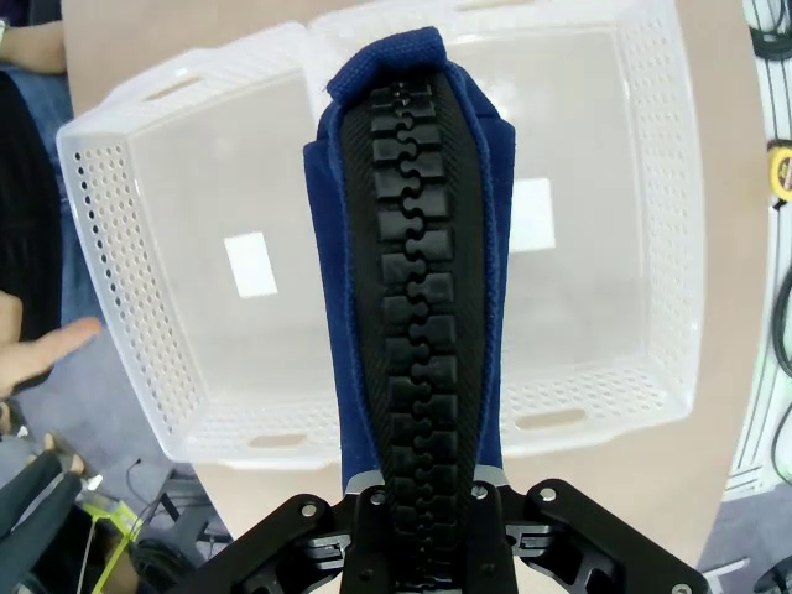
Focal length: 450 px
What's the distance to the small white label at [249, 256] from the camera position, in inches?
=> 13 in
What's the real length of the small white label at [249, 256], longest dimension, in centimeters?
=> 5 cm
